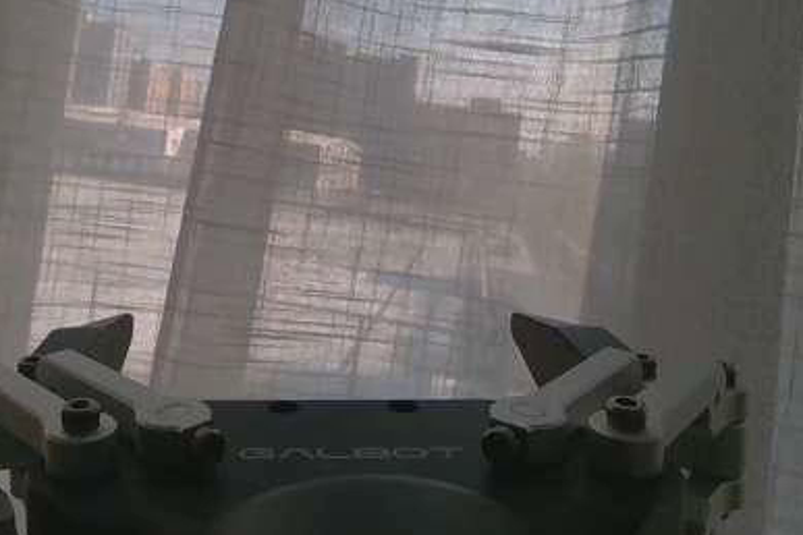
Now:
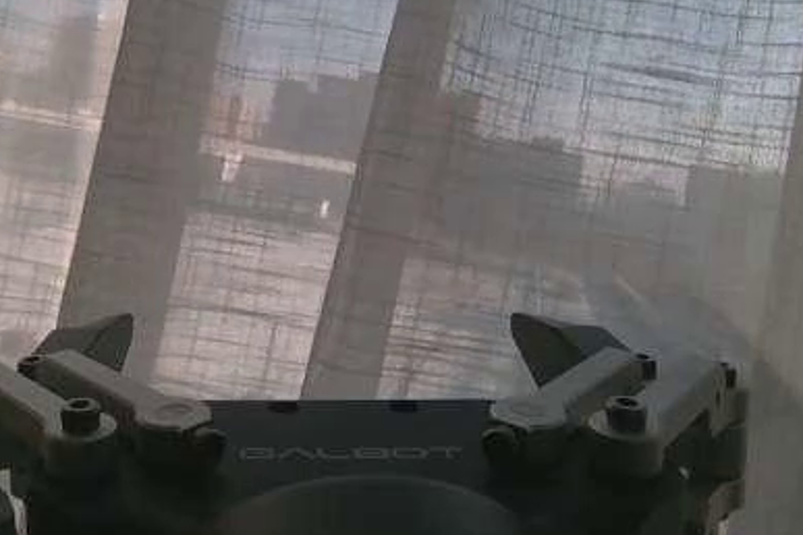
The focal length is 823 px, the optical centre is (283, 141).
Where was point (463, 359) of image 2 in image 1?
[316, 343]
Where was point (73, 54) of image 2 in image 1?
out of view
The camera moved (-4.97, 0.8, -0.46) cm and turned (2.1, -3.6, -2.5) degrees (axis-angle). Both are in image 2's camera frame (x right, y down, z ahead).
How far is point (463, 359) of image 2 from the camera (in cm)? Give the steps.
Match in image 1: (316, 343)
Lens distortion: small
Corrected for the turn = (316, 343) rotated by (-2.1, 3.6, 2.5) degrees = (359, 379)
Disparity in x = 359 − 463 = -104 px
Pixels from centre = 359 − 283 = 76 px
Depth = (focal length × move right − pixels from centre × move ahead) ÷ disparity = (823 × (-4.97) − 76 × (-0.46)) ÷ (-104) = (-4090.31 − (-34.96)) ÷ (-104) = -4055.35 ÷ (-104) = 39.0 cm
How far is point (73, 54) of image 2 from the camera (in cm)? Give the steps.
Match in image 1: out of view, so can't triangulate
Estimated depth ≈ 50.4 cm
